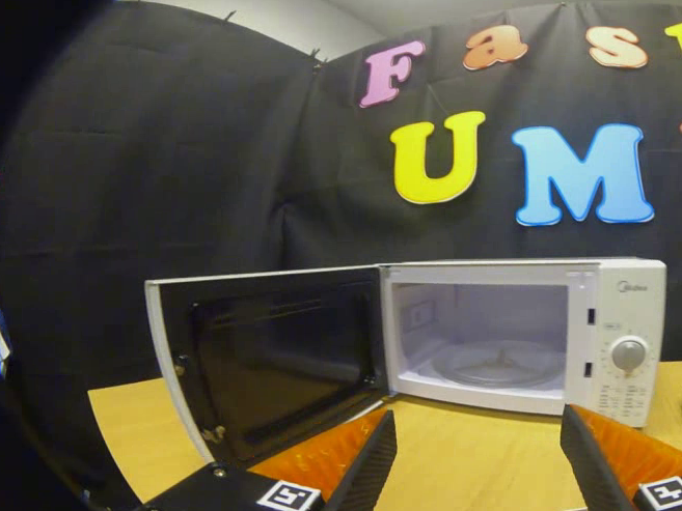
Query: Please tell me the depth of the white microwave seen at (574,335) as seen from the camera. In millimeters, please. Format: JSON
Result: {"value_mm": 285}
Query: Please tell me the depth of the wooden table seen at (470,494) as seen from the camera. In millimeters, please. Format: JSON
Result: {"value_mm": 225}
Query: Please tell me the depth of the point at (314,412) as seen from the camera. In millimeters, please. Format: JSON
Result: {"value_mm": 394}
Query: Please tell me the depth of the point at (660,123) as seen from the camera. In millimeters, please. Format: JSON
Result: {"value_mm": 505}
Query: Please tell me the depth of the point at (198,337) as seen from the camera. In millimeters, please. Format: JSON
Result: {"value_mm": 298}
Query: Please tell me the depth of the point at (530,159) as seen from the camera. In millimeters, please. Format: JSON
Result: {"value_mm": 734}
